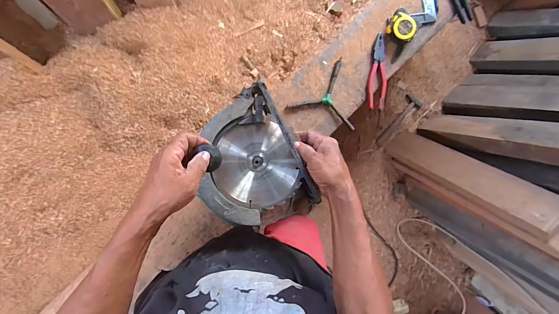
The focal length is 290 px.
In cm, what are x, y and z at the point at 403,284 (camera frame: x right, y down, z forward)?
(60.8, 62.4, 137.6)

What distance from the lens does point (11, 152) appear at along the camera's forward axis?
741 mm

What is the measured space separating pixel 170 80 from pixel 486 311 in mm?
1699

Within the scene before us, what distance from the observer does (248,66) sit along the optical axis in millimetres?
948

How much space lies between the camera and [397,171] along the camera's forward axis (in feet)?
4.39

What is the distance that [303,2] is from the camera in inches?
39.79

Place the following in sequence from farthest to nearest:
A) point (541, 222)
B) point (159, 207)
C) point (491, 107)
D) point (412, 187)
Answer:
point (412, 187), point (491, 107), point (541, 222), point (159, 207)

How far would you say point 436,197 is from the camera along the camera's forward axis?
1.21 m

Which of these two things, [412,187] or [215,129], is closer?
[215,129]

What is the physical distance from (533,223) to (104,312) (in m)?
1.09

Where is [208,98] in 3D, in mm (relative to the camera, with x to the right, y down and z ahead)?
(-218, -180, 907)

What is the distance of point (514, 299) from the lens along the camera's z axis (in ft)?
4.09

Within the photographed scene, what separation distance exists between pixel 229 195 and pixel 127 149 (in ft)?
1.55

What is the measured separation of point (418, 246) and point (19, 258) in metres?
1.45

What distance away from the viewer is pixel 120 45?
0.87 meters

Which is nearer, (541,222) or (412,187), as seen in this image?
(541,222)

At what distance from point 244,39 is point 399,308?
4.452 ft

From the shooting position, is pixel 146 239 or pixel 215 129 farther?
pixel 215 129

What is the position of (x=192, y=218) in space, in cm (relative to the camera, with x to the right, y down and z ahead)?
(-20.7, 14.7, 69.5)

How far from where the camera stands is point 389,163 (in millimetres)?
1342

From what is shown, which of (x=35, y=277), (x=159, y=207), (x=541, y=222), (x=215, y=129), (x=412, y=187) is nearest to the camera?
(x=159, y=207)

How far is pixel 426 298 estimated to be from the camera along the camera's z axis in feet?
4.59

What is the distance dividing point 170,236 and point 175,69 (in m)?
0.47
